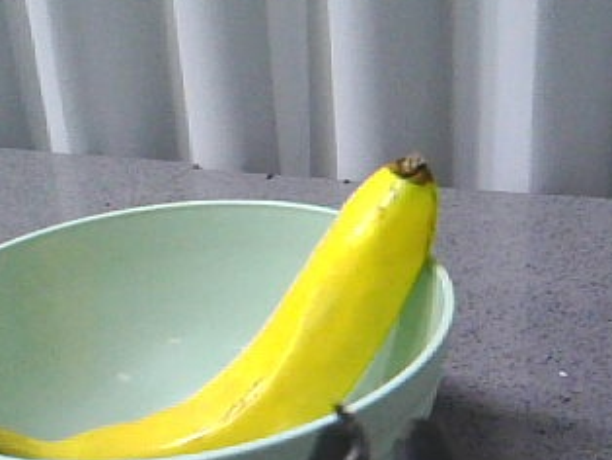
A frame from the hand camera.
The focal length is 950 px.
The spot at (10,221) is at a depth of 71.3 cm.
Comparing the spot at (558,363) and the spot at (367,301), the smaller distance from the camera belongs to the spot at (367,301).
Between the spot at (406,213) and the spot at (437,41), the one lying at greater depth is the spot at (437,41).
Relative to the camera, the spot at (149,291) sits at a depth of 43.0 cm.
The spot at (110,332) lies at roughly 42.4 cm from the camera.
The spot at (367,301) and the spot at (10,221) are 43.2 cm apart.
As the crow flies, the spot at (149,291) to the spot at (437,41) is 36.4 cm.
